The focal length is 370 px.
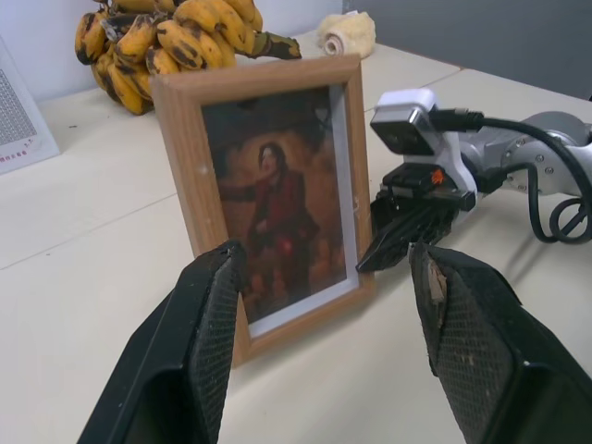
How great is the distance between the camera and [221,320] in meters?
0.076

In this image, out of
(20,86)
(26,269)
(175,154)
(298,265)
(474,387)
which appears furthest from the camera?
(20,86)

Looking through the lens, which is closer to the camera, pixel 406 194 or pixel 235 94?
pixel 235 94

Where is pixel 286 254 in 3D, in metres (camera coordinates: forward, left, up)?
(0.222, 0.006, -0.019)

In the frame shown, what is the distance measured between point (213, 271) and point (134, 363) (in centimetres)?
2.5

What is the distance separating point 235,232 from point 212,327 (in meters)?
0.128

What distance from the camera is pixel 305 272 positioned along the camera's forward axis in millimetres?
236

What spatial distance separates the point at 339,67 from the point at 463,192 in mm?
130

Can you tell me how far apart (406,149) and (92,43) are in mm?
525

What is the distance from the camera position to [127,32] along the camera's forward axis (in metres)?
0.508

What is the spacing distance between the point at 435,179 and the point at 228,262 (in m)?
0.213

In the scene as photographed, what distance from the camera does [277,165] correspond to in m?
0.200

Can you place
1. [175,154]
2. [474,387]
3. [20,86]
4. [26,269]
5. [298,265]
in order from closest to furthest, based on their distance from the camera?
[474,387] < [175,154] < [298,265] < [26,269] < [20,86]

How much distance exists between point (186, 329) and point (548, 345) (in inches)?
2.42

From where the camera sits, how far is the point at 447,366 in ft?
0.265

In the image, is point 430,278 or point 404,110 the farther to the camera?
point 404,110

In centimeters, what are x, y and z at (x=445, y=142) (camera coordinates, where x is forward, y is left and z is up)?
(25.3, -10.4, 5.6)

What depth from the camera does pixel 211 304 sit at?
0.233 ft

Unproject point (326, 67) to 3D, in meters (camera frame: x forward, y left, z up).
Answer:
(0.195, -0.017, 0.083)

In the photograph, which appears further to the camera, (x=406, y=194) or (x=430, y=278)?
(x=406, y=194)

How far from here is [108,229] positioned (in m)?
0.352

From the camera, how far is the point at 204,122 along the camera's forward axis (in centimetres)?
17.0

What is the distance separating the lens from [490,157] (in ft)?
0.955
